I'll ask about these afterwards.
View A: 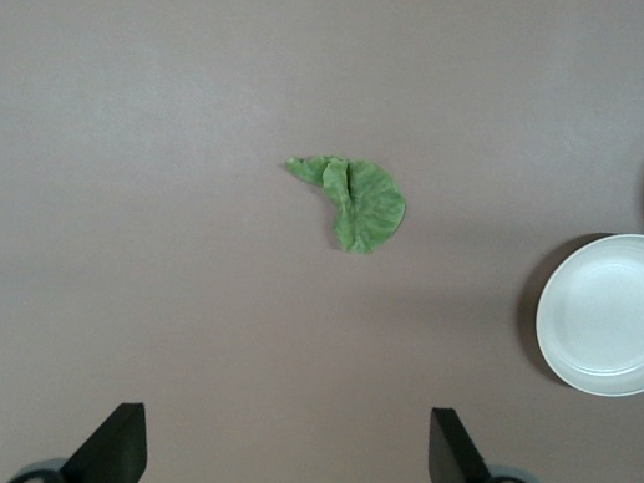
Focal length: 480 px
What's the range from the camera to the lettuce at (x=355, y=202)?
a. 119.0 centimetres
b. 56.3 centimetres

b

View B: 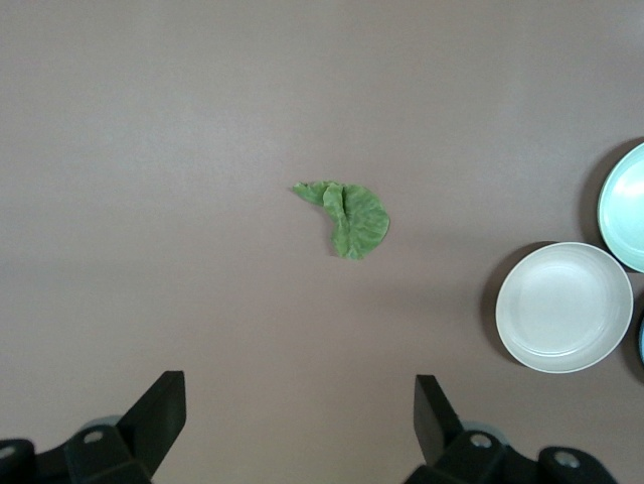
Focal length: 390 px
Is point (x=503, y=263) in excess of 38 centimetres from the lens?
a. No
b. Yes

b

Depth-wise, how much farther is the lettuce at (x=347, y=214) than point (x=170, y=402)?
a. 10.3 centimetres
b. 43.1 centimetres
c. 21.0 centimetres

b

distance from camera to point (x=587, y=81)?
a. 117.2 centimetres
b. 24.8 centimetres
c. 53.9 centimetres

c

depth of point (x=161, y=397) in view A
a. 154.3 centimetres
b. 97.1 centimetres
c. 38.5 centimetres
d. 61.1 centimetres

d

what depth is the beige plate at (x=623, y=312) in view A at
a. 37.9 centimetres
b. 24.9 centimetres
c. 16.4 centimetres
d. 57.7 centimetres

d

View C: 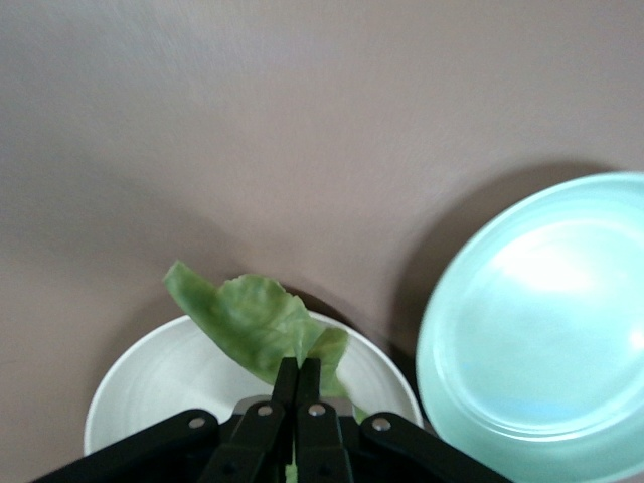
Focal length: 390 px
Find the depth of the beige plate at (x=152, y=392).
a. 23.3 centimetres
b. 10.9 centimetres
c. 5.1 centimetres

a

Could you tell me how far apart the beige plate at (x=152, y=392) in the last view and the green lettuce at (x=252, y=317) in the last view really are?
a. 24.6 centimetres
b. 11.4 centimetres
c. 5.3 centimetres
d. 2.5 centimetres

b

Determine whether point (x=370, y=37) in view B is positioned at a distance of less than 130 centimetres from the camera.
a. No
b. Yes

b

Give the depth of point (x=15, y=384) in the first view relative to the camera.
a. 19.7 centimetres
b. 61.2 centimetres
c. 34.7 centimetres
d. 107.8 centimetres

b

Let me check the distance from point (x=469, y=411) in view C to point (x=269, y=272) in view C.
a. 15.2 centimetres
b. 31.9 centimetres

a

